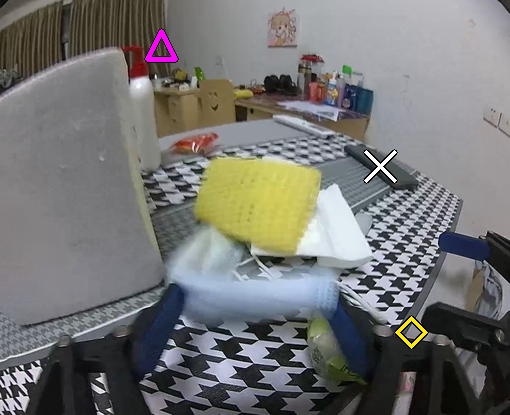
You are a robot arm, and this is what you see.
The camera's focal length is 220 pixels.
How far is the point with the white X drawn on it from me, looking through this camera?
about 35.5 centimetres
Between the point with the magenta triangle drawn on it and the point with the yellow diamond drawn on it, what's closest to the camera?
the point with the yellow diamond drawn on it
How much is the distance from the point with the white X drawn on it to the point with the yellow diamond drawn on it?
about 30.7 centimetres
